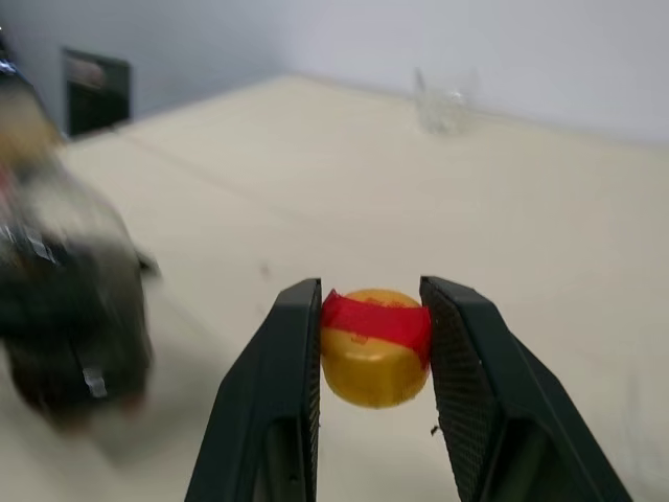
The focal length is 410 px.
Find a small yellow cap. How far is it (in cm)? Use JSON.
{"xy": [375, 350], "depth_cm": 8.0}
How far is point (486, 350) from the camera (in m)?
0.067
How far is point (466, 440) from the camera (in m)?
0.070
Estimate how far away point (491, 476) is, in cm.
6.4
